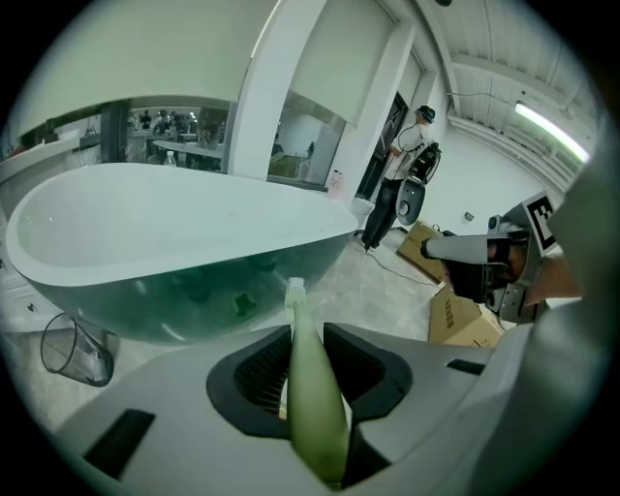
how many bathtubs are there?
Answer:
there's one bathtub.
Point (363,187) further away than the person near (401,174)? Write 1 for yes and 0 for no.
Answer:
1
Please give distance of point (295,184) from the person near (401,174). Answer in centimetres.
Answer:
about 102 cm
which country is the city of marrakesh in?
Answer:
morocco
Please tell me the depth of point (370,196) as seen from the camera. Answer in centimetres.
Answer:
about 208 cm
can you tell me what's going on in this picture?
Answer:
a gripper is holding a green handled tool in front of a bathtub that's white inside and green outside, with someone wearing a backpack standing in the background.
